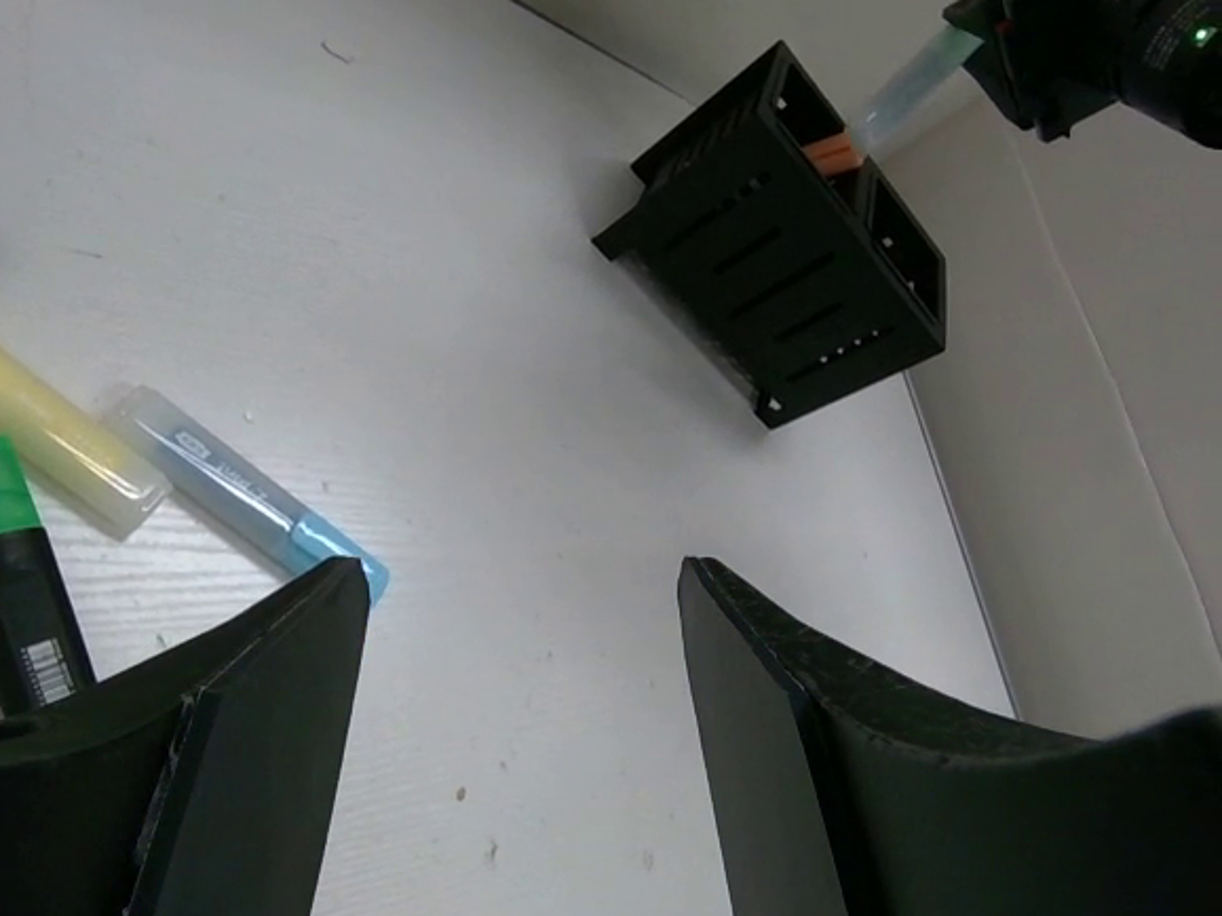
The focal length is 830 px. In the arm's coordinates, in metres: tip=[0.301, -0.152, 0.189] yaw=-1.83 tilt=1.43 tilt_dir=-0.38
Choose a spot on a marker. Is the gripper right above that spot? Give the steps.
Marker: at (3, 575)
Going straight down, the gripper lands at: (191, 733)
Offset right in the picture: about -0.067 m
Offset up in the picture: about 0.034 m
Picture right, in the arm's axes = (cos(yaw), sin(yaw)) = (cos(-1.83), sin(-1.83)) = (-0.256, -0.967)
Picture up, in the arm's axes = (-sin(yaw), cos(yaw)) = (0.967, -0.256)
Move = offset right * picture right + offset up * picture up = -0.067 * (-0.256, -0.967) + 0.034 * (0.967, -0.256) = (0.050, 0.056) m
New position = tip + move = (0.301, -0.152) + (0.050, 0.056) = (0.351, -0.096) m
Distance to move = sqrt(0.050^2 + 0.056^2) = 0.075 m
Lined up (within 0.02 m)? 0.075 >= 0.02, so no
